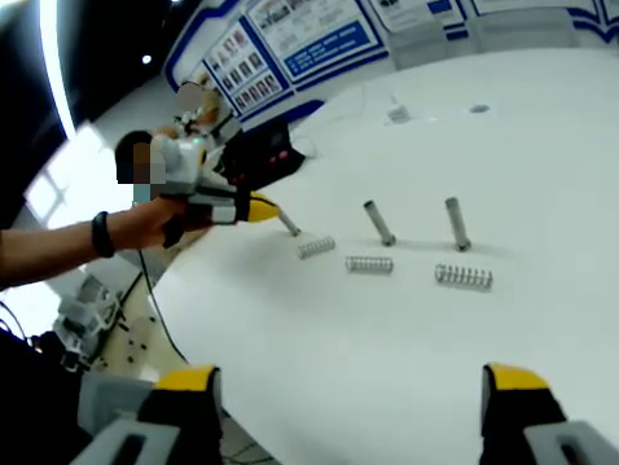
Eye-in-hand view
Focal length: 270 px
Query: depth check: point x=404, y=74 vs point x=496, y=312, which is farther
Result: point x=404, y=74
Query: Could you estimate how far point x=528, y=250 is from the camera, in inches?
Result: ~7.2 in
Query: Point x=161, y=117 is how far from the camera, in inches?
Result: ~148.3 in
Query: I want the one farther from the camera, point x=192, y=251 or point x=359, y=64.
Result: point x=359, y=64
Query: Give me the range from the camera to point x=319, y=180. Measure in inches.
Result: ~20.4 in
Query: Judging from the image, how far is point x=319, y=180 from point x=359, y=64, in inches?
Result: ~85.7 in
